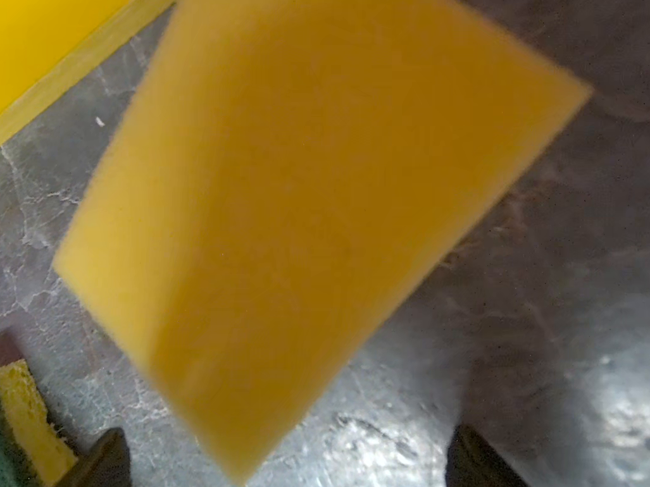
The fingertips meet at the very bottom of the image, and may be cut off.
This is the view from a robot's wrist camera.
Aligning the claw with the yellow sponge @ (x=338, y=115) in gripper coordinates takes 1 cm right and 7 cm up.
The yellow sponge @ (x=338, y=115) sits 7 cm from the gripper's fingertips.
